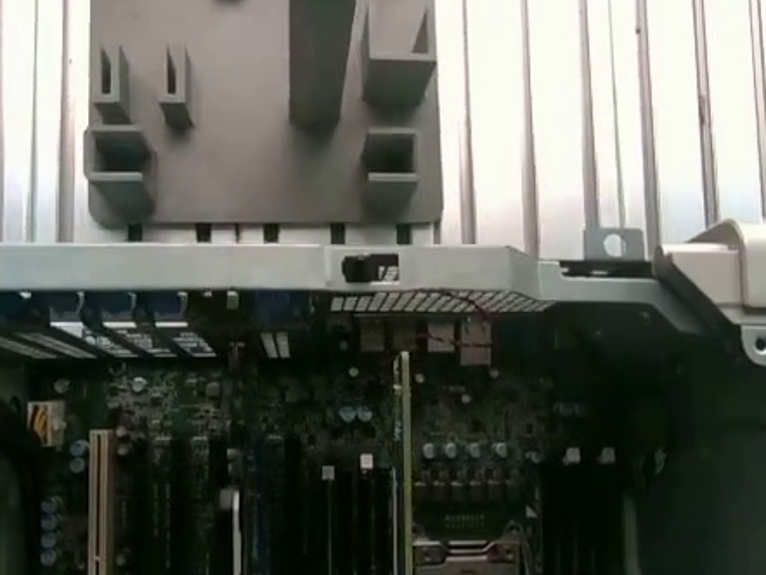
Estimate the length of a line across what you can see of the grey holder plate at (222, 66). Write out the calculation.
Actual size ≈ 19.9 cm
Edge pixels: (92, 96), (435, 96)
Size in the image = 435 - 92 = 343 px
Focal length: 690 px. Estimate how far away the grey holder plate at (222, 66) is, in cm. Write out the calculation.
Depth = focal length × actual size / size in the image = 690 × 19.9 / 343 = 40.0 cm
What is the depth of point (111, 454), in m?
0.36
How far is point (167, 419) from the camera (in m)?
0.38
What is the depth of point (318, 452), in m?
0.38
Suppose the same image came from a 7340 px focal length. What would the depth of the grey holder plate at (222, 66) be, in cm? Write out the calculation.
Depth = focal length × actual size / size in the image = 7340 × 19.9 / 343 = 425.8 cm
